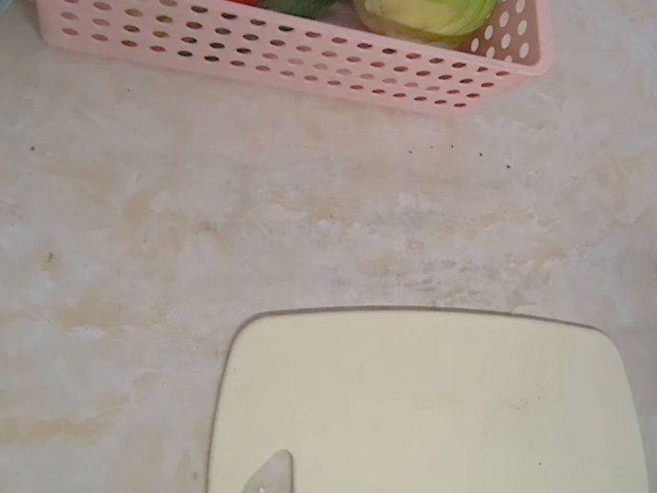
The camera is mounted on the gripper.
Give the 3D distance separating pixel <159, 92> and pixel <432, 414>. Use centimeters.
Answer:
approx. 23.8 cm
Need the closer of pixel <80, 394> and pixel <597, 17> to the camera.
Answer:
pixel <80, 394>
Estimate how far from the lens pixel <456, 355> is. Use centimeters.
Answer:
approx. 41.0 cm
